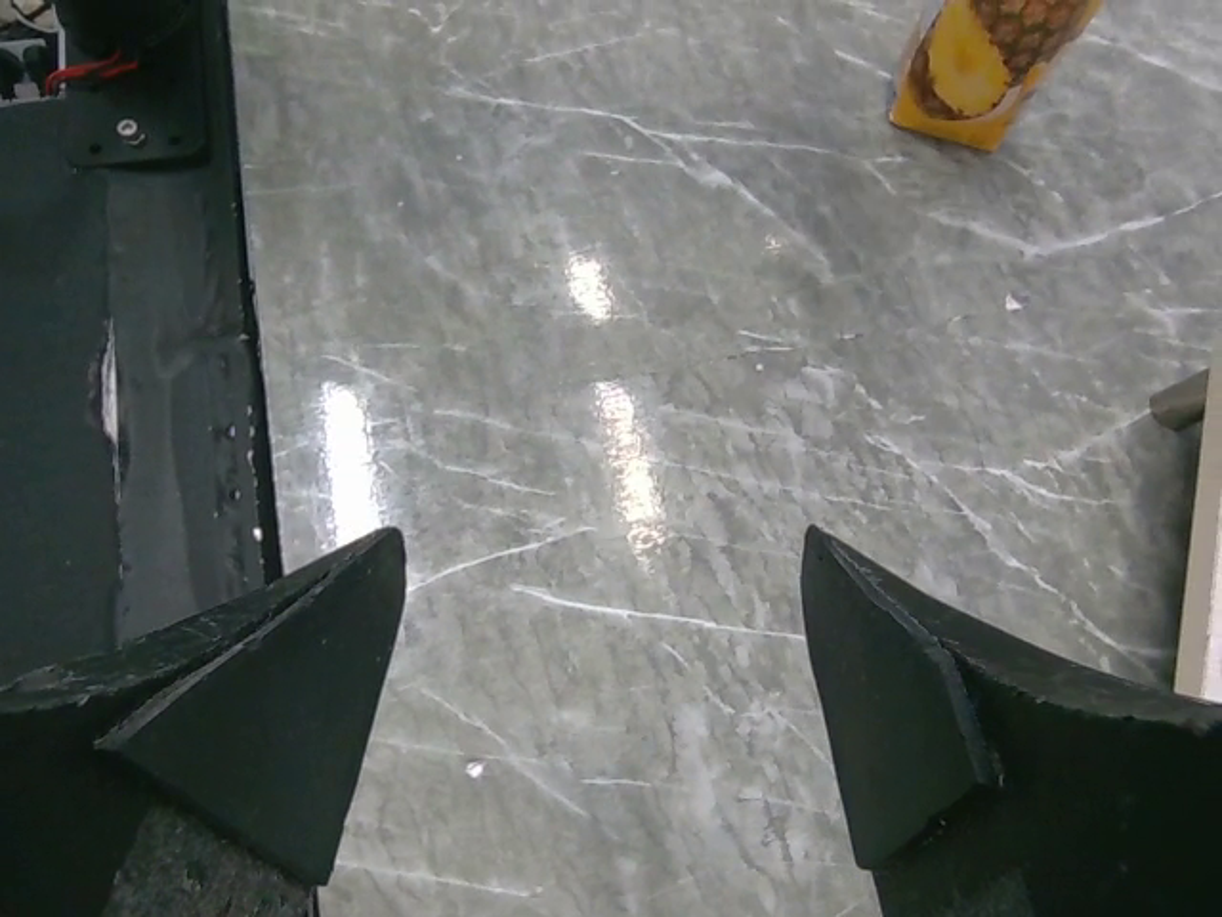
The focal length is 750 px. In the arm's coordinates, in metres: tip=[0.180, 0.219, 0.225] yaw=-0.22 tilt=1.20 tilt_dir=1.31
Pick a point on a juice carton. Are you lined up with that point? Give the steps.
Juice carton: pixel (978, 56)
Where the gripper would land, going straight down: (577, 637)
Error right in the picture ~ 0.207 m
Error up in the picture ~ 0.299 m
Picture right, in the arm's axes = (cos(yaw), sin(yaw)) = (cos(-0.22), sin(-0.22)) = (0.976, -0.218)
Picture up, in the arm's axes = (-sin(yaw), cos(yaw)) = (0.218, 0.976)
Move = error right * picture right + error up * picture up = 0.207 * (0.976, -0.218) + 0.299 * (0.218, 0.976) = (0.267, 0.247) m
Target = tip + move = (0.180, 0.219) + (0.267, 0.247) = (0.447, 0.466) m
Distance to move = sqrt(0.267**2 + 0.247**2) = 0.364 m
Lined up (within 0.02 m)? 0.364 >= 0.02, so no
